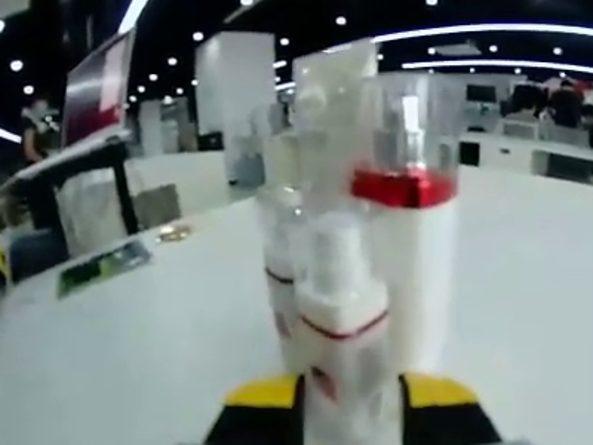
<question>What's the camera depth reading for the surface at (267, 143)? Tell me briefly.</question>
<answer>I'd estimate 3.72 m.</answer>
<question>Which is farther out, the surface at (317, 100) or the surface at (279, 177)? Tell me briefly.</question>
<answer>The surface at (279, 177) is the farther one.</answer>
<question>Would you say the surface at (249, 278) sits under 0.2 m away from the camera? Return a boolean.</question>
<answer>false</answer>
<question>Along the viewing direction, how far away is the surface at (457, 321)? Tell me briefly.</question>
<answer>Its depth is about 0.20 m.</answer>
<question>Checking: how far is the surface at (86, 193) from my camera right now? Tell me briefly.</question>
<answer>Approximately 1.43 m.</answer>
